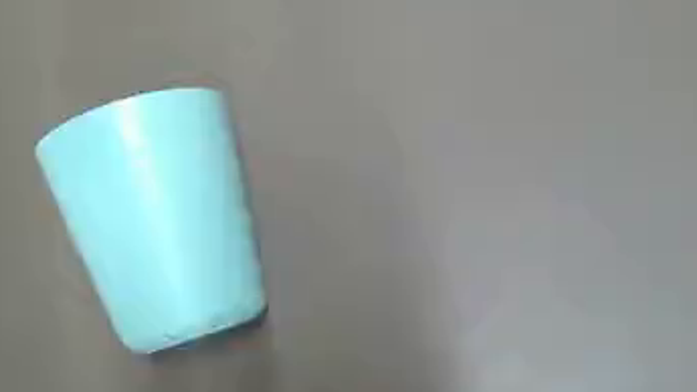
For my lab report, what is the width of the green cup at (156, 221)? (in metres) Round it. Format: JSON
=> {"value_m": 0.07}
